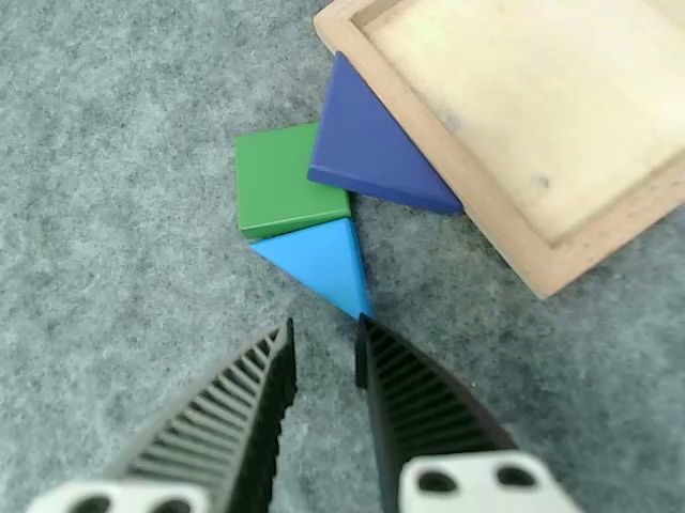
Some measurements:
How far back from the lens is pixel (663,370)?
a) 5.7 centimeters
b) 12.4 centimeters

b

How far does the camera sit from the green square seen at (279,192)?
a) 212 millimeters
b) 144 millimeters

b

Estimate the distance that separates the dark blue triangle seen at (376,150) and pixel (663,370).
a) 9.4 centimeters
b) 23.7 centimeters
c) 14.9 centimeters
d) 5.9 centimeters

a

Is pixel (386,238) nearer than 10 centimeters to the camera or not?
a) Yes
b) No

b

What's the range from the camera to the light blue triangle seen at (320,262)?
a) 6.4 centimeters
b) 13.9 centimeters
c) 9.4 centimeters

b

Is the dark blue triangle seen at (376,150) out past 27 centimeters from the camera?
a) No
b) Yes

a

